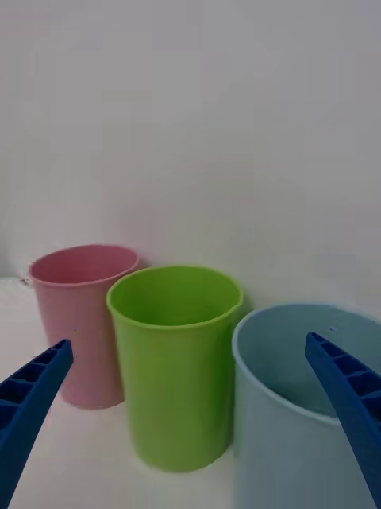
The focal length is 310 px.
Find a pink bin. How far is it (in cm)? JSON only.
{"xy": [75, 319], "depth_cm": 43.0}
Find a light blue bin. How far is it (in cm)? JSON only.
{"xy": [290, 434], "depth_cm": 22.9}
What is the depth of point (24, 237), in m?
0.816
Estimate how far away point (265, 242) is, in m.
0.382
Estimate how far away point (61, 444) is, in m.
0.436
